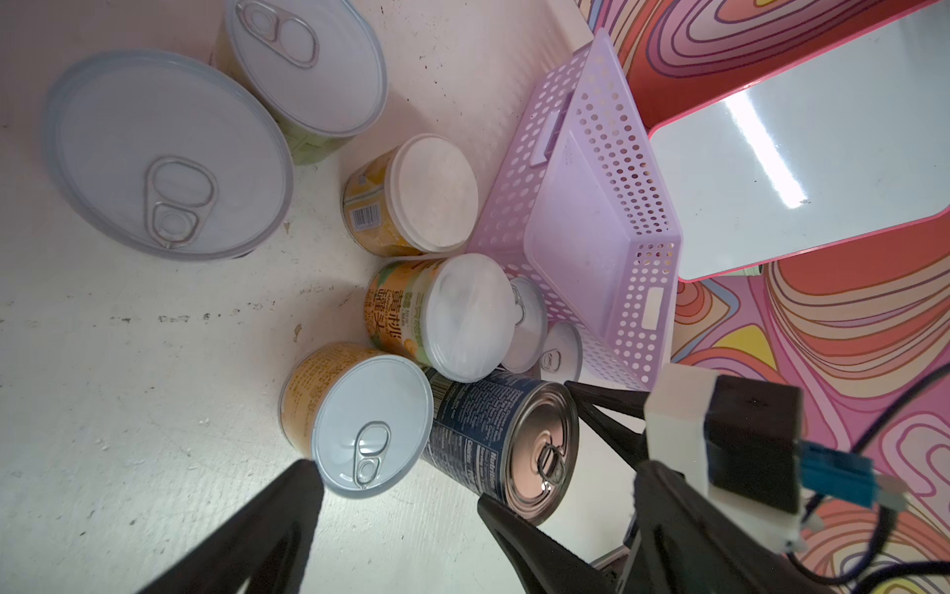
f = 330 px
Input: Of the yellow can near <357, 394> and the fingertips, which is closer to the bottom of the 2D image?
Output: The fingertips
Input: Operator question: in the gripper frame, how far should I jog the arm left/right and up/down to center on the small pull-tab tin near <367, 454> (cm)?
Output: 6.1 cm left, then 7.3 cm down
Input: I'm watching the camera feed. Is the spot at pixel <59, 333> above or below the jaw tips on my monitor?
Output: Above
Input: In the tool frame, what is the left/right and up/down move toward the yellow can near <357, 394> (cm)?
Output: 6.5 cm left, then 4.1 cm down
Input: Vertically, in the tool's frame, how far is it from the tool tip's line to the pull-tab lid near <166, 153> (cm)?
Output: 7.5 cm up
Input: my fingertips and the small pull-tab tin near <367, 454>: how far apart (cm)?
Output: About 11.5 cm
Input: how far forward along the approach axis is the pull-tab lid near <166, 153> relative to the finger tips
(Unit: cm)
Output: About 7.4 cm
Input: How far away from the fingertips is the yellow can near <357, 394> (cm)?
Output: About 10.9 cm
